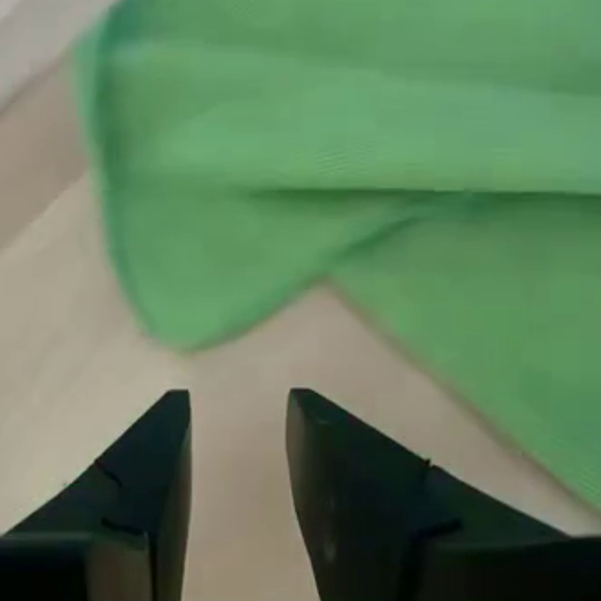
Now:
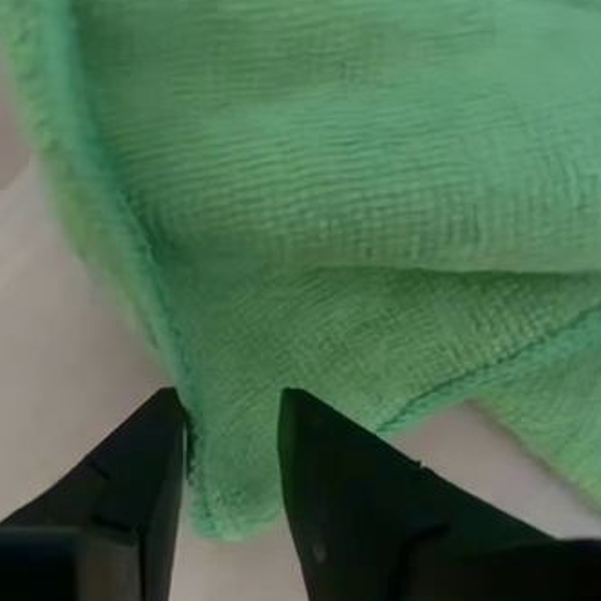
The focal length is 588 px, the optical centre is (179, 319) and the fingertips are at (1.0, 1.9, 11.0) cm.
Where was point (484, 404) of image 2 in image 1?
[334, 281]
